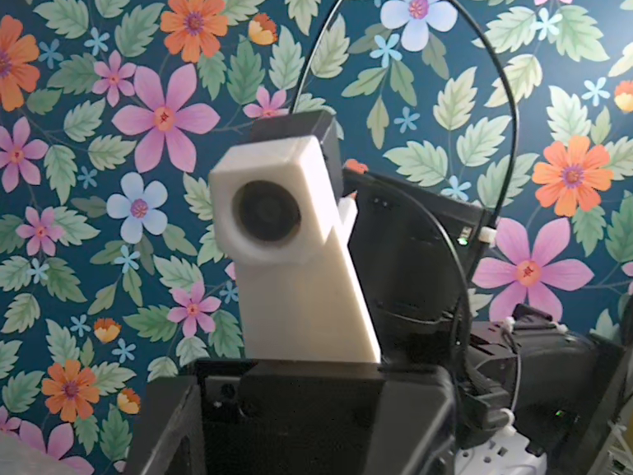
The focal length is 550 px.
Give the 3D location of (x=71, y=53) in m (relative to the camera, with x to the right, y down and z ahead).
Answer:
(-0.335, -0.230, 0.736)

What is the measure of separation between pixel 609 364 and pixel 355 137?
380 millimetres

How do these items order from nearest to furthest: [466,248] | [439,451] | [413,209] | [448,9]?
[439,451]
[413,209]
[466,248]
[448,9]

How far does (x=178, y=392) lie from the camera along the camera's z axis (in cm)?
18.5

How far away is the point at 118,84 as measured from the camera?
2.418ft

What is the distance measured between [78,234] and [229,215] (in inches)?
25.30

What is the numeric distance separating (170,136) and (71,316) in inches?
10.89

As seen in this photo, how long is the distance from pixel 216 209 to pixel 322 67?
1.940 feet

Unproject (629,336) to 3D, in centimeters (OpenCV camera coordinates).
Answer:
(35.5, 11.4, 70.7)

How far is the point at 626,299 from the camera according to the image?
2.457 ft

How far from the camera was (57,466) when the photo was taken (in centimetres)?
65.6

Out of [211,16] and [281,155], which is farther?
[211,16]

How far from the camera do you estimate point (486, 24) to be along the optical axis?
0.74m

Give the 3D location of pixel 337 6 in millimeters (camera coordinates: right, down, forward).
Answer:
(15, -249, 703)

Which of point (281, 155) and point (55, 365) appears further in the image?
point (55, 365)

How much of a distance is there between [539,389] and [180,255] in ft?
1.53

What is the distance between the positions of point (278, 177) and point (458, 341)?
167 millimetres

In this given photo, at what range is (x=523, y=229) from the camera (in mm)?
743

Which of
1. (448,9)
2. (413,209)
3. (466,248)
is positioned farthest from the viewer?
(448,9)

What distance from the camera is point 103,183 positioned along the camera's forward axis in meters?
0.74

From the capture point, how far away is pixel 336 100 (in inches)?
29.02

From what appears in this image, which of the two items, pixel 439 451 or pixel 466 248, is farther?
pixel 466 248

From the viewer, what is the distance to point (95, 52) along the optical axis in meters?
0.74
